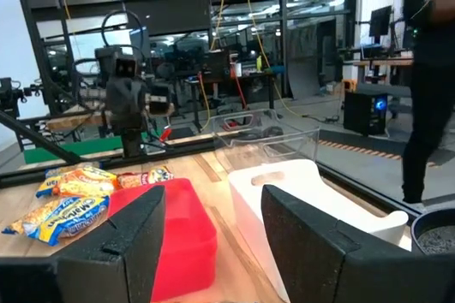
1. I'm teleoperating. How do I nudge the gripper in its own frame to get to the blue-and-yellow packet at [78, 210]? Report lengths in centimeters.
Left: 20.5 centimetres; down: 19.5 centimetres; forward: 30.4 centimetres.
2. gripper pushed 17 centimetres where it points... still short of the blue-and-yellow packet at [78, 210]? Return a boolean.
True
